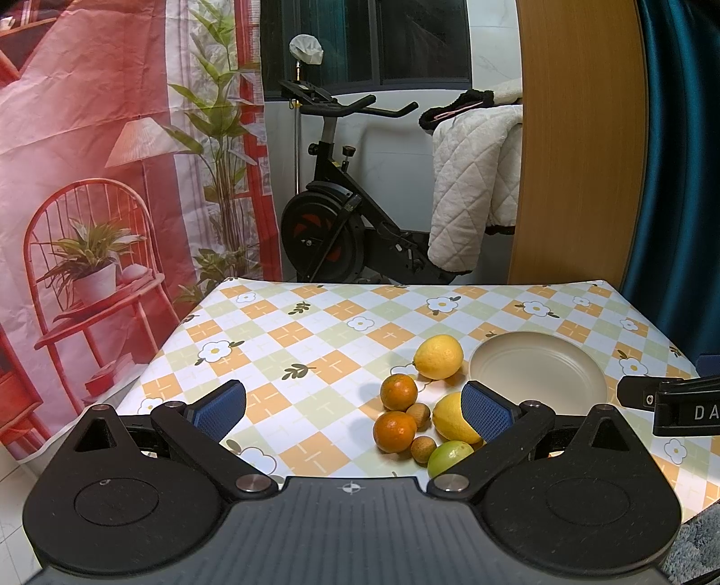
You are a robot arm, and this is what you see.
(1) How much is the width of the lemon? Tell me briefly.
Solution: Looks like 2.5 inches.
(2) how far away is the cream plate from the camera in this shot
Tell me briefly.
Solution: The camera is 15.7 inches from the cream plate.
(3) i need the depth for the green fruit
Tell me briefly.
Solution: Looks like 10.6 inches.
